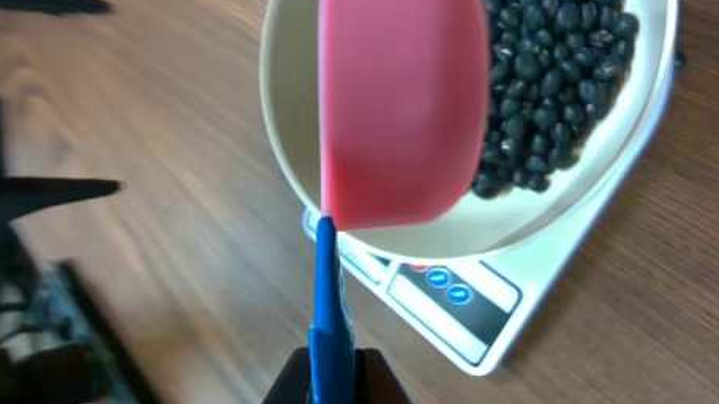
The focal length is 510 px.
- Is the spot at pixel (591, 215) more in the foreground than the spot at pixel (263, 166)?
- yep
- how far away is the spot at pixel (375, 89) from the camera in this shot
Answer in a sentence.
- It's about 11 cm away.
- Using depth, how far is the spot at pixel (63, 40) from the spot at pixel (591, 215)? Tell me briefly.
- Around 61 cm.
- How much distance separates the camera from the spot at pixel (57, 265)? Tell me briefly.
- Around 59 cm.
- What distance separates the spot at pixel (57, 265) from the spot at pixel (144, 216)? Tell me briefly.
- ~19 cm
